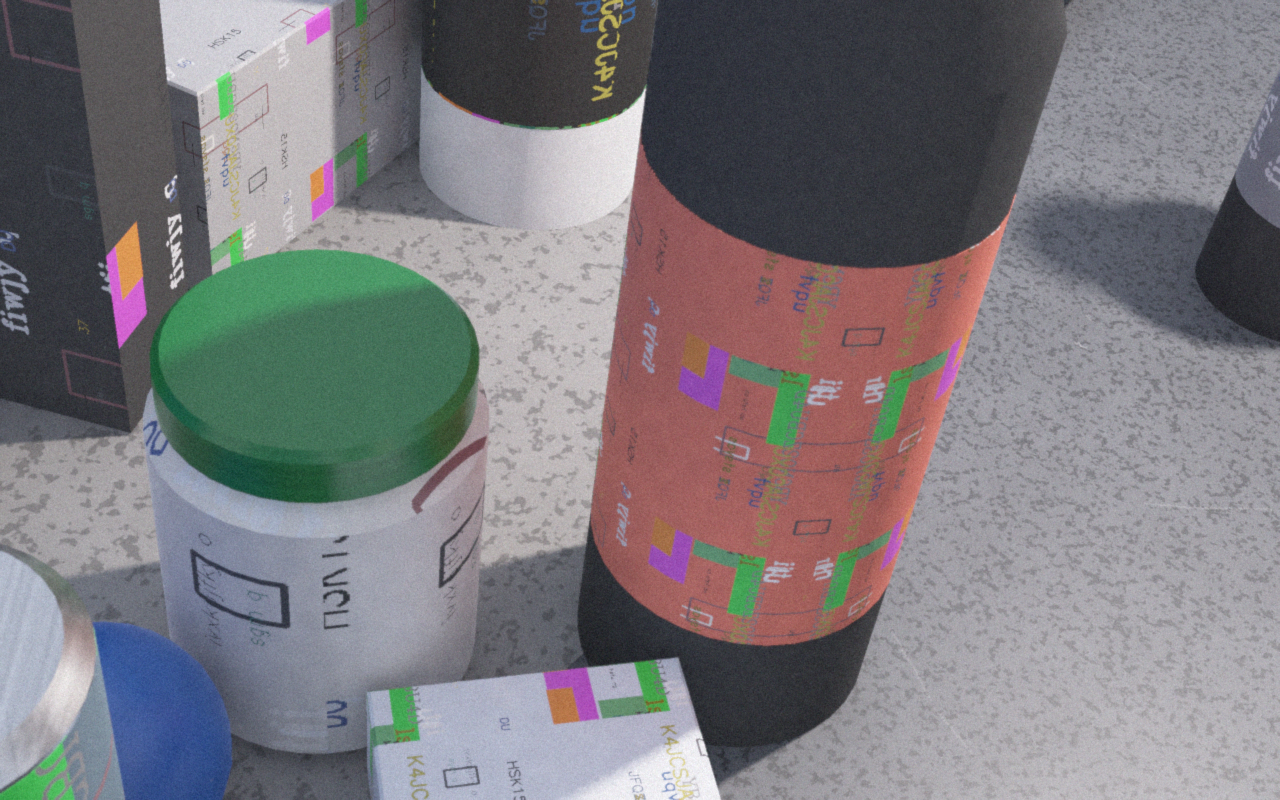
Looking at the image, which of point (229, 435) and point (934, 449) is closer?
point (229, 435)

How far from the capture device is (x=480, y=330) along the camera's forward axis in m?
0.504

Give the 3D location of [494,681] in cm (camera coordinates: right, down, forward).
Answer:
(-3.3, 6.4, 36.7)

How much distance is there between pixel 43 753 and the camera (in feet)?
0.743

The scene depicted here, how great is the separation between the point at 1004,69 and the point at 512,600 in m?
0.207

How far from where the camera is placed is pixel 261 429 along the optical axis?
320 millimetres

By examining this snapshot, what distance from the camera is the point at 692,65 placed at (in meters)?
0.289

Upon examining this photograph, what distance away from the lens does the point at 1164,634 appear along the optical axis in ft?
1.452

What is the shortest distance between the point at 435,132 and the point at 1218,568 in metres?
0.281

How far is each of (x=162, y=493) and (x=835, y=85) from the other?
0.542ft

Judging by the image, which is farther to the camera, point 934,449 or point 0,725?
point 934,449

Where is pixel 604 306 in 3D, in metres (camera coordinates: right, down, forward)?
(-0.011, -0.030, 0.519)

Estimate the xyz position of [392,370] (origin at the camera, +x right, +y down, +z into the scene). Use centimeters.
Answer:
(-5.2, -0.6, 33.7)

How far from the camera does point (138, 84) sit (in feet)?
1.329

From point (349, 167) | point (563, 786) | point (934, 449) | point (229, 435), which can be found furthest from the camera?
point (349, 167)

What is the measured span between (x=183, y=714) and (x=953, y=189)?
18.6cm

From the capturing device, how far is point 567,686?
1.209ft

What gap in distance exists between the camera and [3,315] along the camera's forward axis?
0.435m

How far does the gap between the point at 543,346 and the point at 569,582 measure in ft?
0.315

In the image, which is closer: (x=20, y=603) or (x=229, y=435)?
(x=20, y=603)

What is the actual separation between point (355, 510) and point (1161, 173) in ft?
1.310

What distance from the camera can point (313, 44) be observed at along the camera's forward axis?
0.491 m

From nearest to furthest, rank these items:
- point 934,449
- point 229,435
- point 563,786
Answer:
point 229,435, point 563,786, point 934,449
